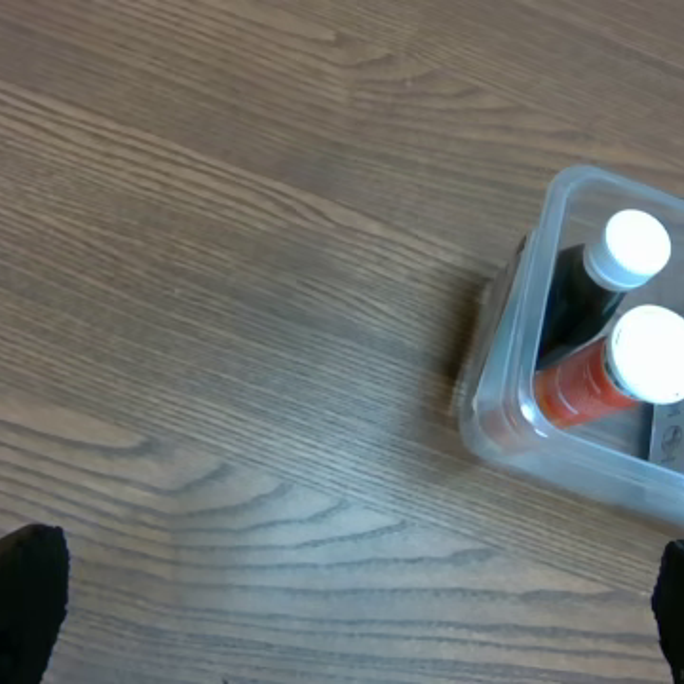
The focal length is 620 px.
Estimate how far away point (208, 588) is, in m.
0.286
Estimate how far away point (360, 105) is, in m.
0.387
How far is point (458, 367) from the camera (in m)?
0.346
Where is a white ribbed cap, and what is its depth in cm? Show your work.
Location: (626, 259)
Opposite edges: (597, 282), (658, 221)
Span in pixels = sqrt((658 - 597)**2 + (282 - 221)**2) = 86 px
Real span ~ 3.4 cm
Depth = focal length * real span / span in pixels = 620 * 3.4 / 86 = 24.5 cm
